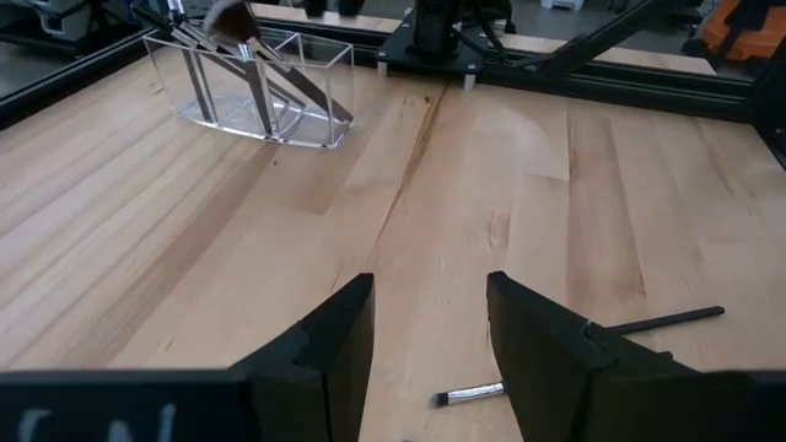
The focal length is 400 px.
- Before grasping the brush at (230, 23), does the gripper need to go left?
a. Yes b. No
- a
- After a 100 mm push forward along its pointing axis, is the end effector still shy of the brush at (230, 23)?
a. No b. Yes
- b
